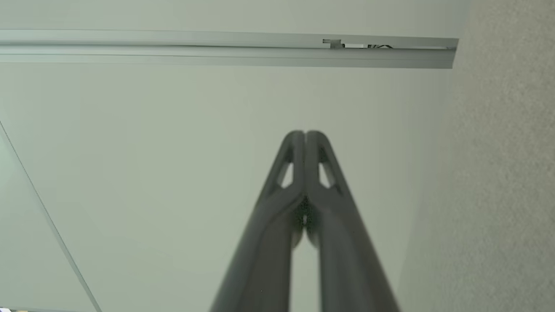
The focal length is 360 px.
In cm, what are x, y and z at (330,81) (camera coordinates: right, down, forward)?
(11.0, -15.4, 73.0)

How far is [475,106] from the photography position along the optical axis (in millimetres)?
309

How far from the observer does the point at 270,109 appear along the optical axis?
0.794 m

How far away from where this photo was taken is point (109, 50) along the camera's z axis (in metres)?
0.760

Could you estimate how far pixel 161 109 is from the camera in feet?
2.760

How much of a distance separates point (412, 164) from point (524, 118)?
0.623m

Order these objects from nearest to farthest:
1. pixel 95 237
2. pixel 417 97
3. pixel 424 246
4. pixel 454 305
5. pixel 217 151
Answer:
1. pixel 454 305
2. pixel 424 246
3. pixel 417 97
4. pixel 217 151
5. pixel 95 237

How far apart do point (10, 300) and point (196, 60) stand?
1430mm

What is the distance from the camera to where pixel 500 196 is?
0.856 feet

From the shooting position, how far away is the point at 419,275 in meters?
0.496

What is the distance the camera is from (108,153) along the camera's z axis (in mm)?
957

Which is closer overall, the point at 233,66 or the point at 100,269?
the point at 233,66

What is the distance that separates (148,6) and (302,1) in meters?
0.302

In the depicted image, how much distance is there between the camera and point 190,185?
38.64 inches

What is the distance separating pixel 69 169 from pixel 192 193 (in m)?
0.339

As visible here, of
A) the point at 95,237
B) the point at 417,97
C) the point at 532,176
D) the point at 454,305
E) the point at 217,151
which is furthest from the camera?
the point at 95,237

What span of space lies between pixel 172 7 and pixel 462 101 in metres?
0.569

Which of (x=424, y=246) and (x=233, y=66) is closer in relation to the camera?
(x=424, y=246)

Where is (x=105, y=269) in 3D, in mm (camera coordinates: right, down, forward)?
(-581, 382, 1297)

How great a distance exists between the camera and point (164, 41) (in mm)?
732

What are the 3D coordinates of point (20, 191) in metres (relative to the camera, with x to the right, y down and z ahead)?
(-0.750, 0.102, 1.111)

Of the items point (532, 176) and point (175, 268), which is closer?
point (532, 176)

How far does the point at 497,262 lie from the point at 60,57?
869 millimetres
